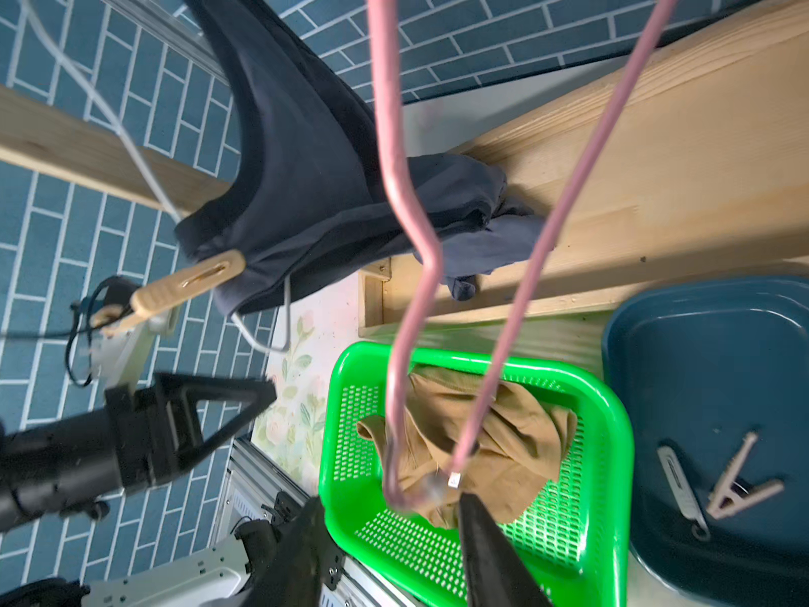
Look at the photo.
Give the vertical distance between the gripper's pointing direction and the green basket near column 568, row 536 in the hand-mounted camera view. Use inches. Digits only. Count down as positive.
11.7
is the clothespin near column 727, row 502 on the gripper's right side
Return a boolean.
True
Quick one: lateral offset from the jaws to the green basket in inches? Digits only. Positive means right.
8.3
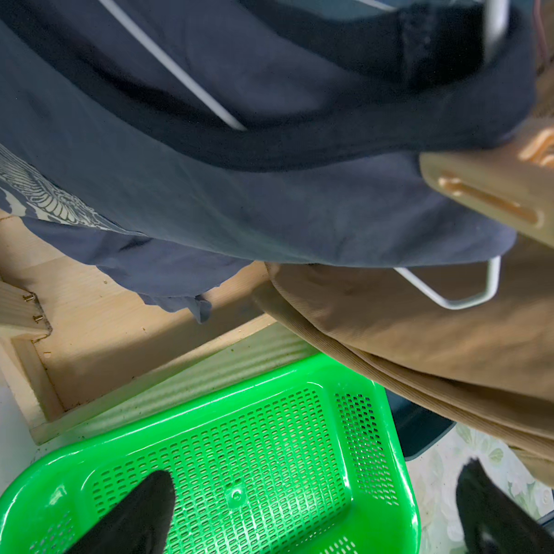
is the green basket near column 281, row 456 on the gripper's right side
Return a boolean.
False
